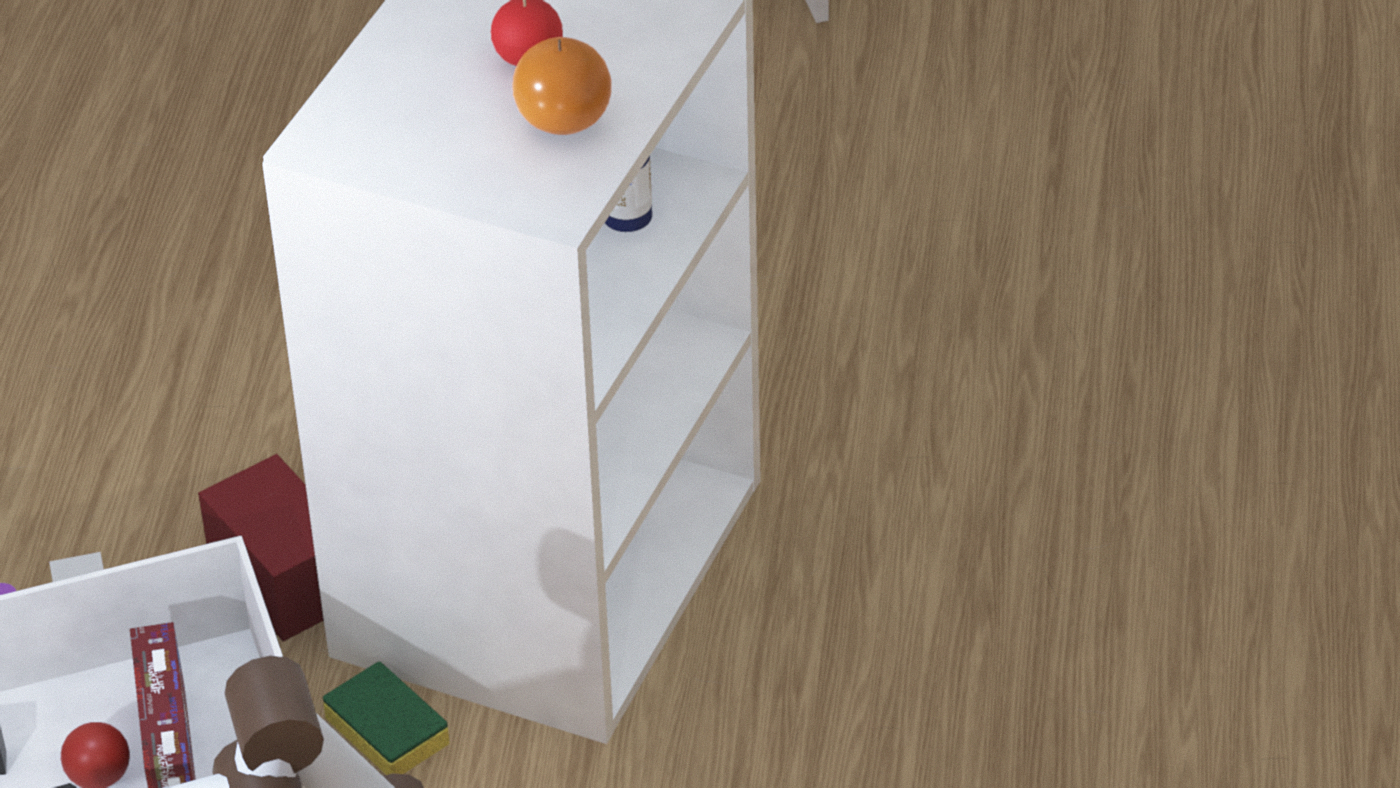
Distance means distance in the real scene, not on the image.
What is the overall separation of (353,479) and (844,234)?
31.01 inches

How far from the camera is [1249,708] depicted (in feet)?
11.325

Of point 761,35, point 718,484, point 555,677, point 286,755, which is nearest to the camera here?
point 286,755

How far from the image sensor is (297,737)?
3054 mm

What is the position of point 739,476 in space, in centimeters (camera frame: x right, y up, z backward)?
(3.8, -7.9, -365.9)

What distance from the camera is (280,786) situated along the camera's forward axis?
306.0cm

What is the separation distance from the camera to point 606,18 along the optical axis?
323.5 centimetres

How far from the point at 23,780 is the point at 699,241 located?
781 millimetres

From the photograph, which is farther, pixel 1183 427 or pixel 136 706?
pixel 1183 427

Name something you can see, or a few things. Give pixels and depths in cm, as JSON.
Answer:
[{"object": "box", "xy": [270, 539], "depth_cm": 350.9}]

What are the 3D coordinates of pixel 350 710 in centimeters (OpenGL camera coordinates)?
(-31.6, -28.6, -343.4)

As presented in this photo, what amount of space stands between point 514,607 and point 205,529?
38.2cm

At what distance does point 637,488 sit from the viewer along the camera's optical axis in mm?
3376

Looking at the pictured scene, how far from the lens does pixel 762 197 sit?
3977 mm

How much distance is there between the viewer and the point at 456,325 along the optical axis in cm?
314.3

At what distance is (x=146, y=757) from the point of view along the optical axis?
331.9 cm

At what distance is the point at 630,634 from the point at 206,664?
39.3cm

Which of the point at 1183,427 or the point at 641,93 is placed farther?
the point at 1183,427
